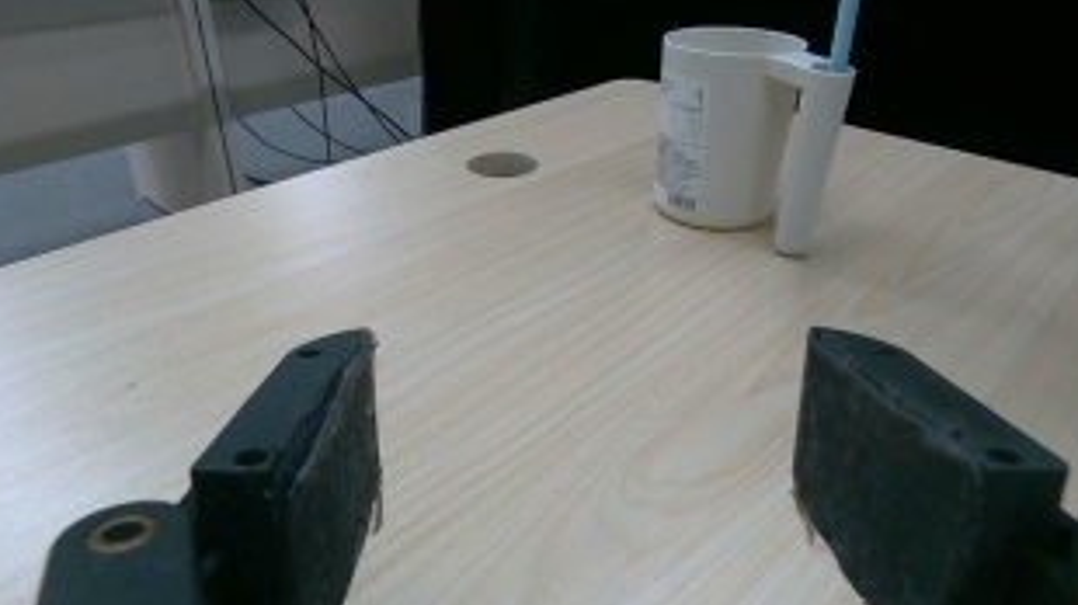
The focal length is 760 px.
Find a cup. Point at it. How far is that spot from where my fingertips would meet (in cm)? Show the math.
Where the fingertips would meet: at (593, 376), depth ≈ 11.4 cm
Cup: at (756, 95), depth ≈ 37.9 cm
Forward = object depth − fingertip depth = 37.9 − 11.4 = 26.5 cm
Right of the fingertips ≈ 10.5 cm
Down from the fingertips ≈ -12.4 cm
Distance = √(forward² + right² + down²) = √(26.5² + 10.5² + (-12.4)²) = 31.1 cm
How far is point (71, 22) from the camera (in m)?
1.28
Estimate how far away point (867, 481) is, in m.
0.09
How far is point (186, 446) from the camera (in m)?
0.27
